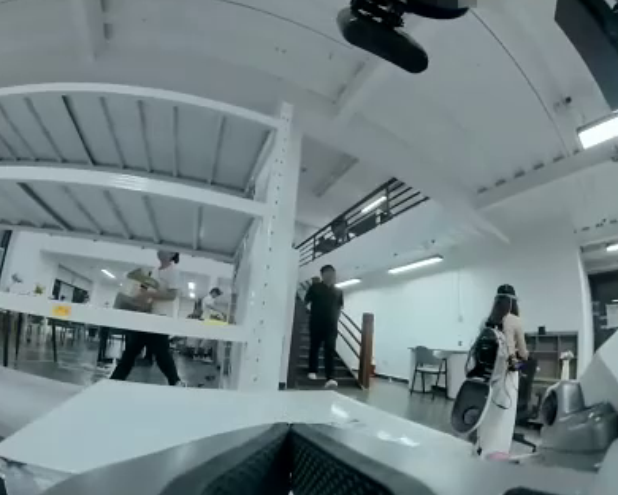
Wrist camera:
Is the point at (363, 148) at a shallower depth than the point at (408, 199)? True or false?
true
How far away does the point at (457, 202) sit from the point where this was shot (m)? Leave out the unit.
2.56
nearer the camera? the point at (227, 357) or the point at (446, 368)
point at (227, 357)
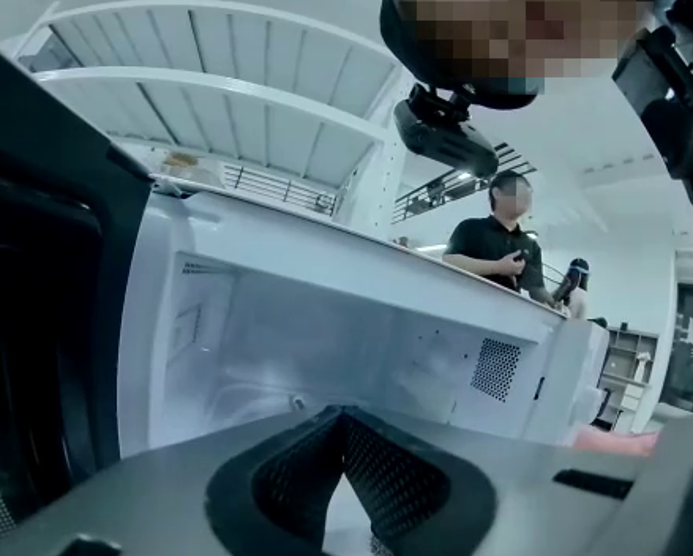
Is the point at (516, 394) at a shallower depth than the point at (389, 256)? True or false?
false
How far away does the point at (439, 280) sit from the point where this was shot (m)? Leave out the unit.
0.14
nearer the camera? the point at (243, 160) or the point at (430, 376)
point at (430, 376)
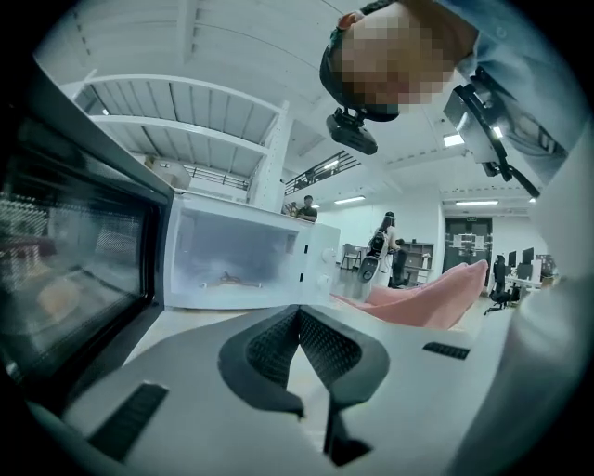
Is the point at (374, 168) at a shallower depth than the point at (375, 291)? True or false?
false
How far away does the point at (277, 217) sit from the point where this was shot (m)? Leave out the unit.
0.33
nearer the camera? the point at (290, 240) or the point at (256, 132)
point at (290, 240)
